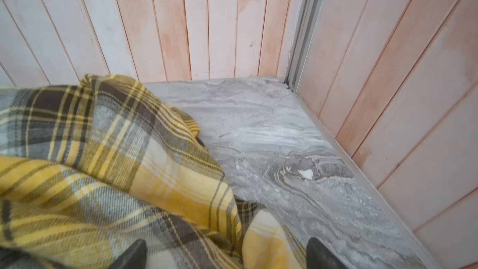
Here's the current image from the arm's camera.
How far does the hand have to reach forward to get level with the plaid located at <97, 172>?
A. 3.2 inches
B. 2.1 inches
B
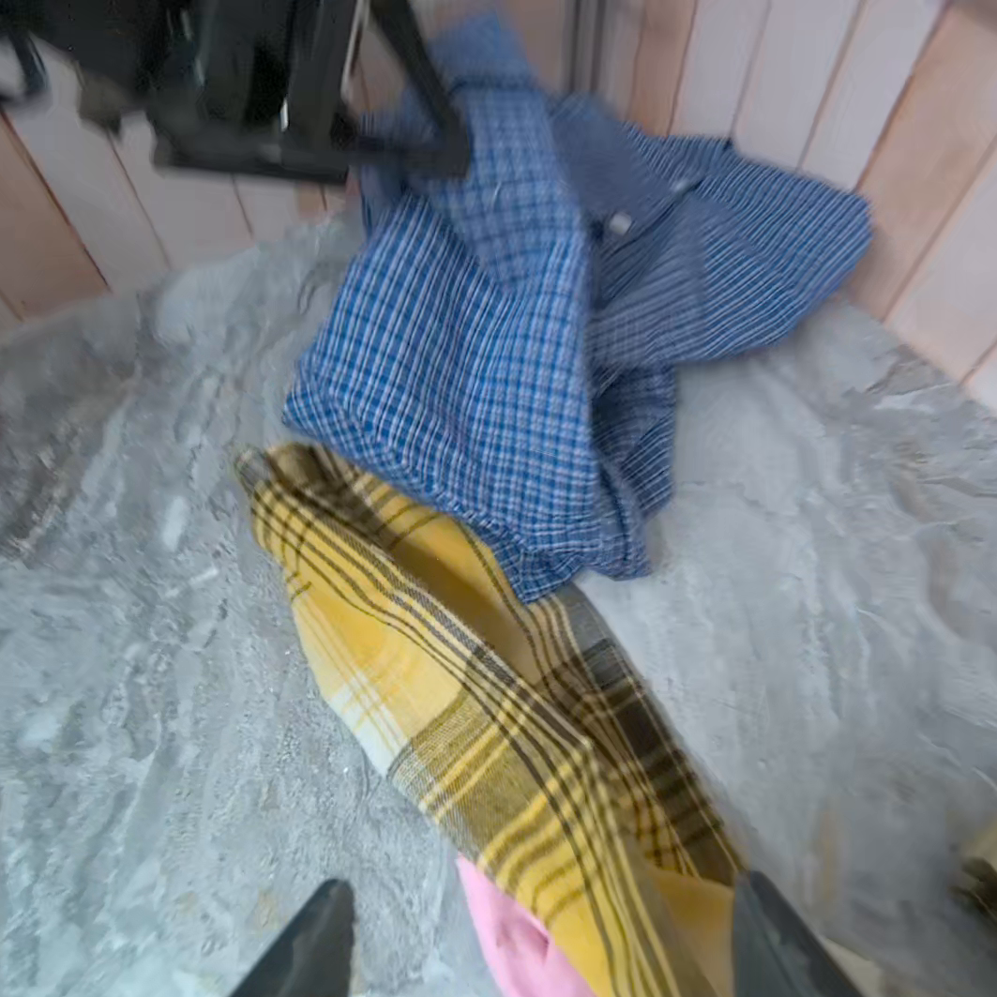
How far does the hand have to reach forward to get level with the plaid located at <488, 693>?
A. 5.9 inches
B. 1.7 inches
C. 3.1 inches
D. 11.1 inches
A
